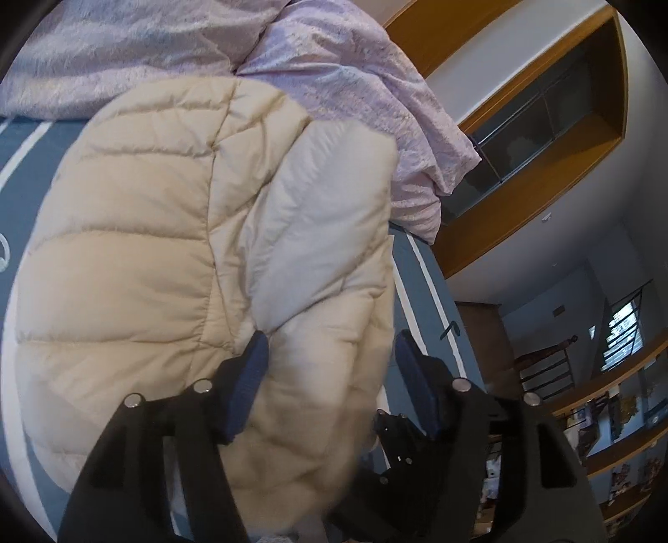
<question>Are the camera and pixel (444, 288) less than 40 inches apart?</question>
<answer>yep</answer>
<question>Are the camera and pixel (482, 181) less than 100 inches apart?</question>
<answer>yep</answer>
<question>Are the camera and pixel (194, 407) less than 1.8 inches apart?</question>
<answer>nope</answer>
<question>Are the camera and pixel (320, 118) less than 10 inches apart?</question>
<answer>nope</answer>
<question>Are the camera and pixel (505, 201) less than 22 inches apart?</question>
<answer>nope</answer>
<question>Are the camera and pixel (385, 409) less than 5 inches apart?</question>
<answer>nope</answer>
<question>What distance separates pixel (484, 242) from the camera? Tell me briefly.</question>
<answer>56.2 inches, roughly.</answer>
